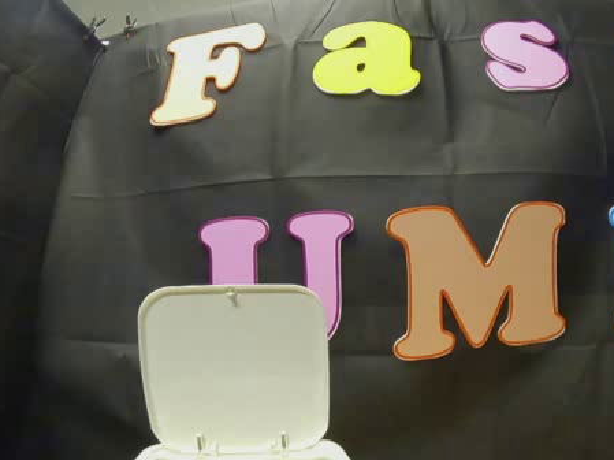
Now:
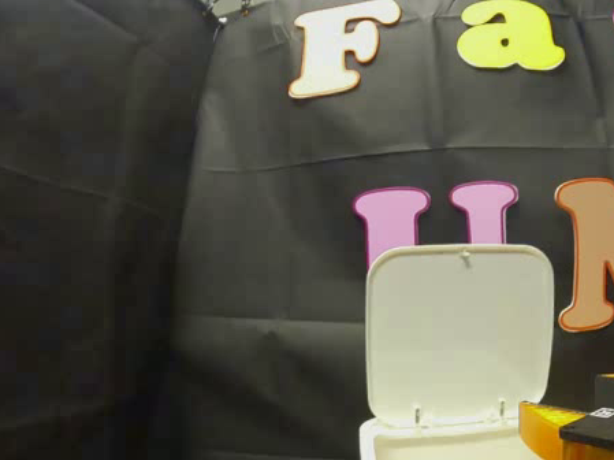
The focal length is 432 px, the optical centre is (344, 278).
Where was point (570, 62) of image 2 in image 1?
[426, 85]
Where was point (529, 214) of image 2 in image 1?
[364, 243]
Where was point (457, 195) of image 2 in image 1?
[294, 224]
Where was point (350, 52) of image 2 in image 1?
[211, 79]
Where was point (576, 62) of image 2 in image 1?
[432, 85]
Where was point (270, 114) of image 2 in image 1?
[133, 140]
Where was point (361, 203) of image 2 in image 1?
[206, 232]
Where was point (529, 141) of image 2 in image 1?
[372, 169]
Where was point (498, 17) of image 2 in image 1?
[359, 40]
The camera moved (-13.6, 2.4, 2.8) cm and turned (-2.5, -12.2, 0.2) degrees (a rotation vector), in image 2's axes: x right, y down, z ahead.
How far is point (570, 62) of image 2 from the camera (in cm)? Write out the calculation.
Same point in image 1: (426, 85)
Lens distortion: too large to triangulate
Depth ≈ 69.4 cm
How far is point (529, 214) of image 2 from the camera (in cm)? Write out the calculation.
Same point in image 1: (364, 243)
Lens distortion: too large to triangulate
Depth ≈ 73.5 cm
